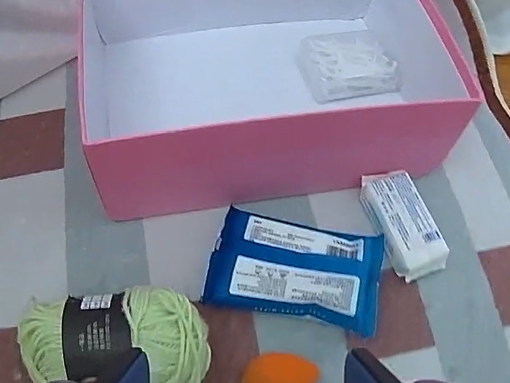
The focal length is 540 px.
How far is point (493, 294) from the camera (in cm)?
40.3
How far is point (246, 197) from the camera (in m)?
0.420
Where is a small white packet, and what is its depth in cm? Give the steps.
Position in the image: (405, 225)
Edges: (381, 174), (428, 274)
Size in pixels = √((428 − 381)² + (274 − 174)²) = 110 px
Physical size ≈ 8.9 cm
Depth = focal length × physical size ÷ size in pixels = 540 × 8.9 ÷ 110 = 43.7 cm
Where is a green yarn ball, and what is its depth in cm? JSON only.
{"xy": [164, 344], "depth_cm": 30.3}
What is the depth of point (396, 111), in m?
0.349
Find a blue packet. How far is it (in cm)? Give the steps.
Position in the image: (294, 276)
Edges: (212, 254), (378, 287)
Size in pixels = √((378 − 212)² + (287 − 254)²) = 169 px
Physical size ≈ 12.3 cm
Depth = focal length × physical size ÷ size in pixels = 540 × 12.3 ÷ 169 = 39.3 cm
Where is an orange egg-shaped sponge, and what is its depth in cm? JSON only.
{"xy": [279, 379], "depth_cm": 33.4}
